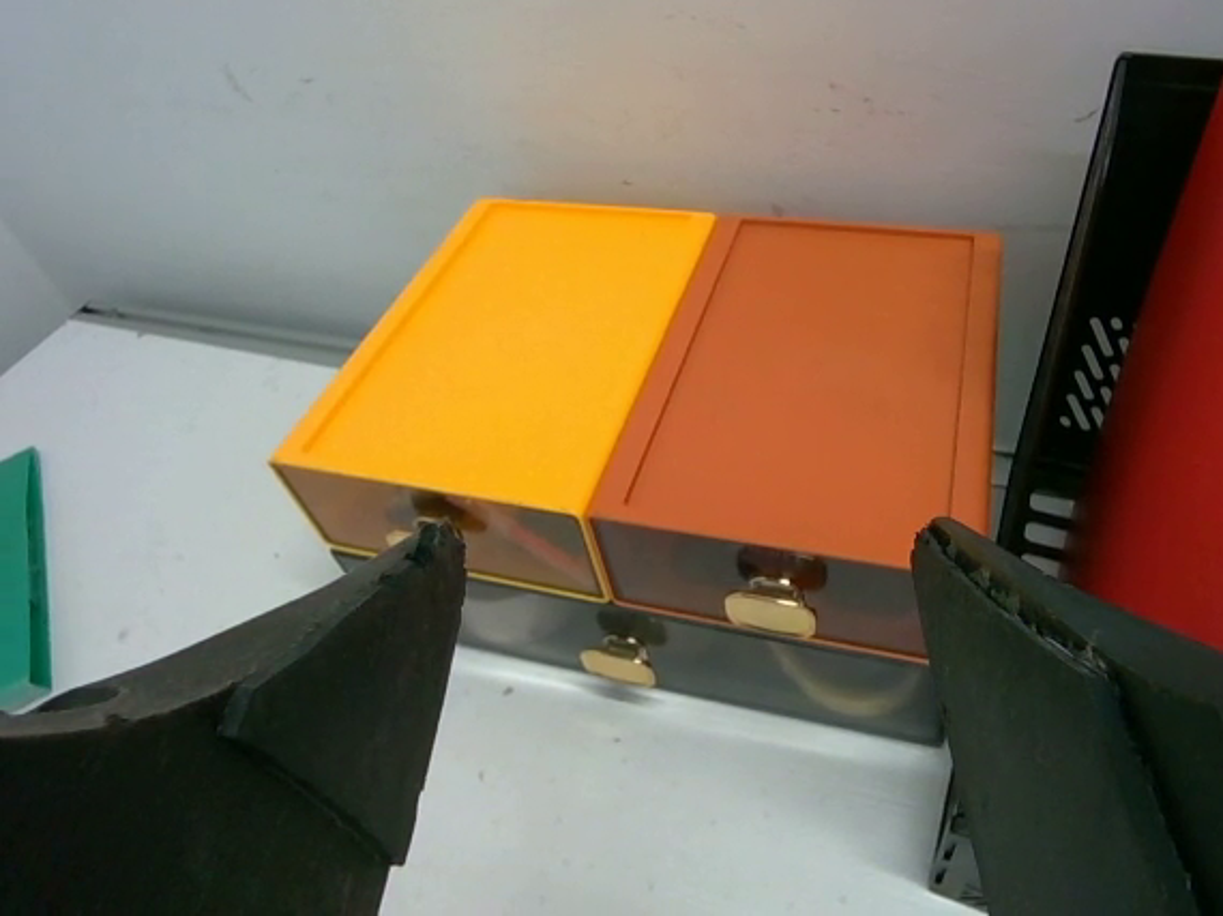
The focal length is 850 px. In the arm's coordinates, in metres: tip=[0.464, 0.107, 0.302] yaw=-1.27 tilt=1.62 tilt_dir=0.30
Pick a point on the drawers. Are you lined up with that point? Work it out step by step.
Drawers: pixel (687, 552)
Where the gripper would land if it went straight down: (748, 841)
Gap right in the picture ~ -0.021 m
Gap up in the picture ~ 0.118 m
Picture right, in the arm's axes = (cos(yaw), sin(yaw)) = (cos(-1.27), sin(-1.27)) = (0.296, -0.955)
Picture up, in the arm's axes = (-sin(yaw), cos(yaw)) = (0.955, 0.296)
Move = gap right * picture right + gap up * picture up = -0.021 * (0.296, -0.955) + 0.118 * (0.955, 0.296) = (0.106, 0.055) m
Goal = tip + move = (0.464, 0.107) + (0.106, 0.055) = (0.570, 0.162) m
Length of the move = sqrt(0.106**2 + 0.055**2) = 0.119 m
Lined up (within 0.02 m)? 0.119 >= 0.02, so no
